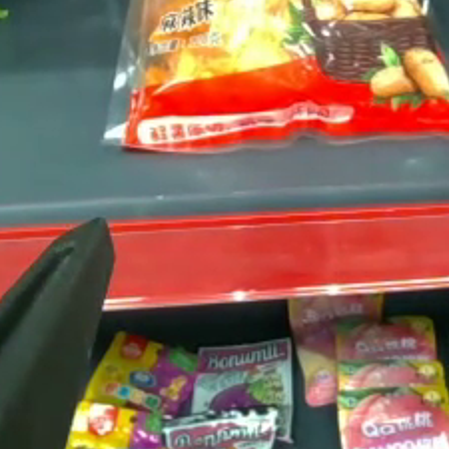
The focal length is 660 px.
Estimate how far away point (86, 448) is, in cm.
65.6
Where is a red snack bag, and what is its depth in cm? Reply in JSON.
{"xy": [278, 46], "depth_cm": 31.2}
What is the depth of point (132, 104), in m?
0.327
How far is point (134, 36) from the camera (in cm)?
33.4
